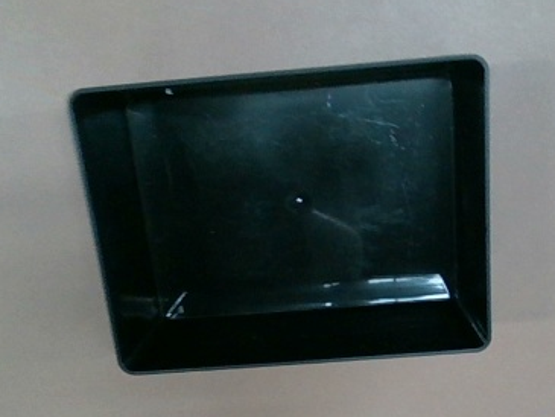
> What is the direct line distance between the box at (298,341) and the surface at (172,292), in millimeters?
Roughly 153 mm.
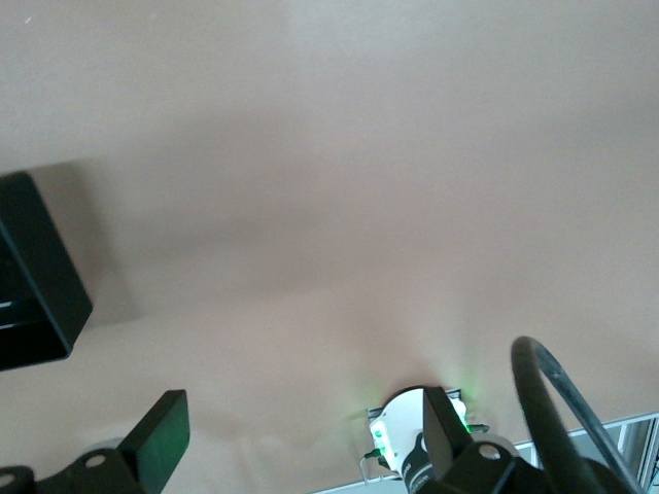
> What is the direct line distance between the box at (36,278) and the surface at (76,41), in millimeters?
Roughly 284 mm.
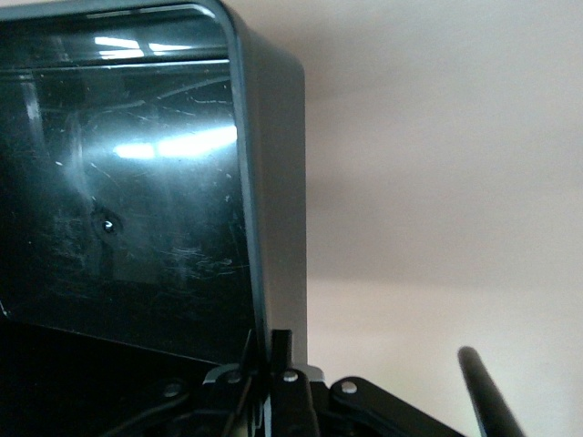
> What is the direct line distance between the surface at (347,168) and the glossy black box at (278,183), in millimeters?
Roughly 169 mm.
